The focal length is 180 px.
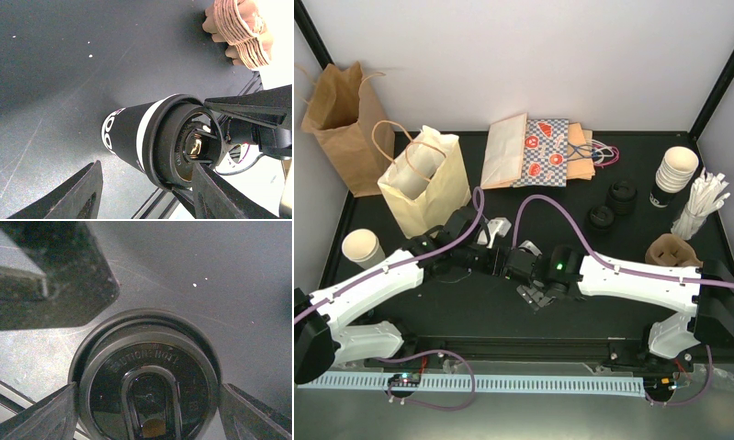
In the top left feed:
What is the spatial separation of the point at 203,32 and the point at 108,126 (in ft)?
1.07

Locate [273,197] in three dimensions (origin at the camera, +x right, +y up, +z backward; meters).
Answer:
(0.462, -0.315, -0.643)

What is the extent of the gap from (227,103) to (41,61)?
19.2 centimetres

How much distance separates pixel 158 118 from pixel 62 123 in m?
0.12

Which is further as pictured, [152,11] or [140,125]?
[152,11]

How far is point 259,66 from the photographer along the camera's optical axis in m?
0.44

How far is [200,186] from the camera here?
0.08m

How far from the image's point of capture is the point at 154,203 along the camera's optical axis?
28.4 cm

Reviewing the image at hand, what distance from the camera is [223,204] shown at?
0.06 metres

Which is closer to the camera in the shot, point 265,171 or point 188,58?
point 188,58

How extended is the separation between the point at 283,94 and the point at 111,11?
0.776 ft

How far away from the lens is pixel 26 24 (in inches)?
7.34

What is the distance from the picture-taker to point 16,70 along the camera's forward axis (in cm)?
17.9

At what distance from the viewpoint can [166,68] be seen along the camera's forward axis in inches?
12.58

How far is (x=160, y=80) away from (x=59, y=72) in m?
0.16

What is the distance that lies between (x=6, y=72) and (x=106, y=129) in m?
0.12

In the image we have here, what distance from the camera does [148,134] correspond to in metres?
0.14

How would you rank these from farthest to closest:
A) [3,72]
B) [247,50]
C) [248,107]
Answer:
[247,50] > [3,72] > [248,107]

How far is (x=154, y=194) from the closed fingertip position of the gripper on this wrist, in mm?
216

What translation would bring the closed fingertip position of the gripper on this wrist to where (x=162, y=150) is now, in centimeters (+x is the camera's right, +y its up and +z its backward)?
(1.1, 0.3, -3.8)

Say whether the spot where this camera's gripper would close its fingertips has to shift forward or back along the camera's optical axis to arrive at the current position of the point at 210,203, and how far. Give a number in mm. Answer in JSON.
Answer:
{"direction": "back", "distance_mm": 25}

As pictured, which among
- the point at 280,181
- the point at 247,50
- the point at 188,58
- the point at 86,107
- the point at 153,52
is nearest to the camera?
the point at 86,107

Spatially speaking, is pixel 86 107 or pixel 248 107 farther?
pixel 86 107

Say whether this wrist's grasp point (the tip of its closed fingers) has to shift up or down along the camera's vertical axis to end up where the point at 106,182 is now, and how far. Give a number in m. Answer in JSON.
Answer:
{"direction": "down", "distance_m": 0.061}

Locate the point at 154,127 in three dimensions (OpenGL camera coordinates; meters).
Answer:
(0.006, -0.012, -0.137)

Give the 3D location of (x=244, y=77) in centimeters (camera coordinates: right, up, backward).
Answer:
(29.3, 9.9, -53.4)

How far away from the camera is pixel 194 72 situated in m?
0.37
